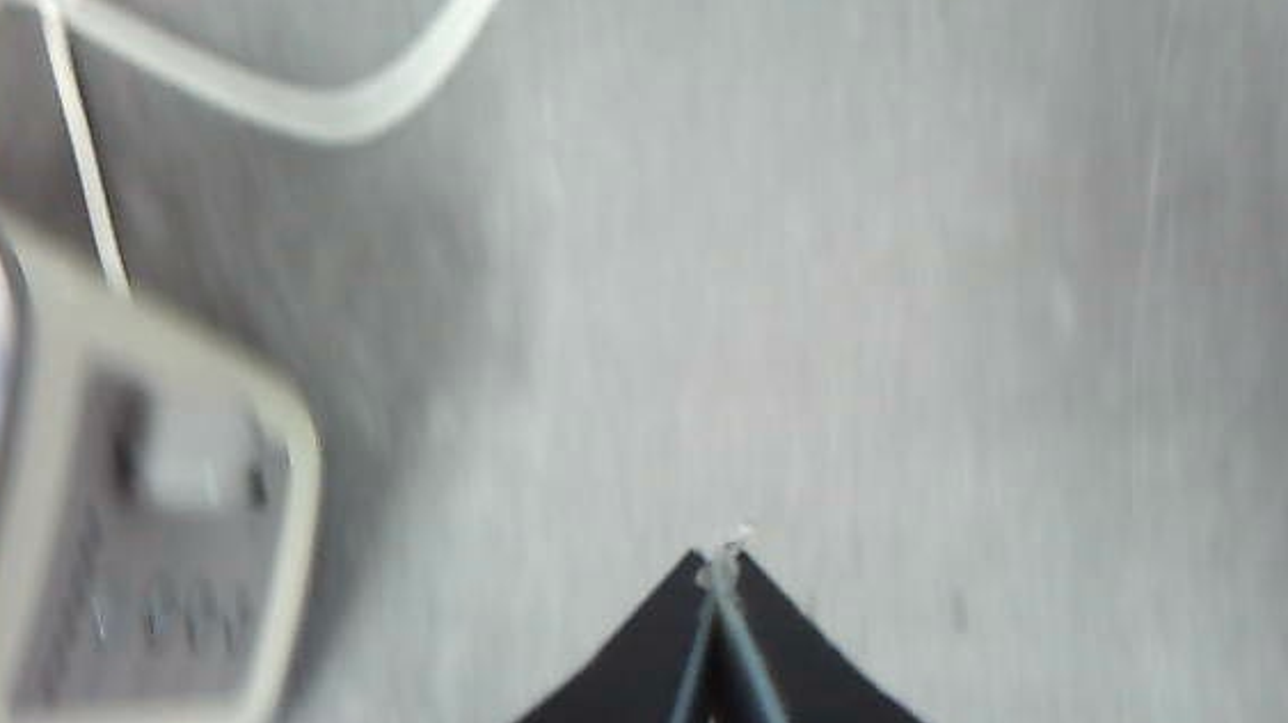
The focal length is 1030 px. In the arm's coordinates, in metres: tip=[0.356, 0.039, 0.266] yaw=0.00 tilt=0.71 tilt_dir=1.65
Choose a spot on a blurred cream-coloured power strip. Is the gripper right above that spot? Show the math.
Blurred cream-coloured power strip: at (142, 563)
Where the gripper would land: (767, 675)
Error right in the image ≈ -0.162 m
Error up in the image ≈ 0.022 m
Image right, in the arm's axes = (cos(yaw), sin(yaw)) = (cos(0.00), sin(0.00)) = (1.000, 0.000)
Image up, in the arm's axes = (-sin(yaw), cos(yaw)) = (0.000, 1.000)
Move = error right × image right + error up × image up = -0.162 × (1.000, 0.000) + 0.022 × (0.000, 1.000) = (-0.162, 0.022) m
Target = tip + move = (0.356, 0.039) + (-0.162, 0.022) = (0.194, 0.061) m
Length of the move = √((-0.162)² + 0.022²) = 0.163 m
Lined up (within 0.02 m)? 0.163 ≥ 0.02, so no
